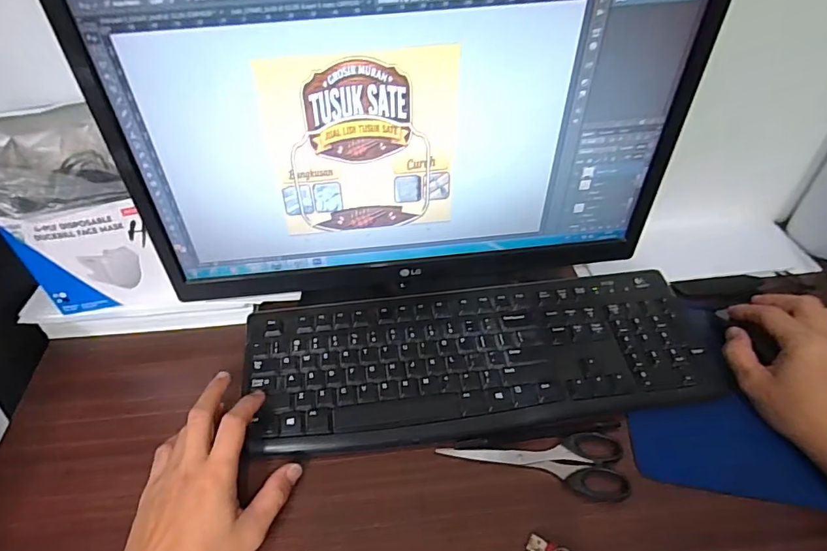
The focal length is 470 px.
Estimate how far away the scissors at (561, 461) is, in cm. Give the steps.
Edges: (437, 449), (614, 503)
Actual size parallel to the image plane ≈ 15.6 cm
Size in the image = sqrt((614 - 437)^2 + (503 - 449)^2) = 185 px
Depth = focal length * actual size / size in the image = 470 * 15.6 / 185 = 39.6 cm
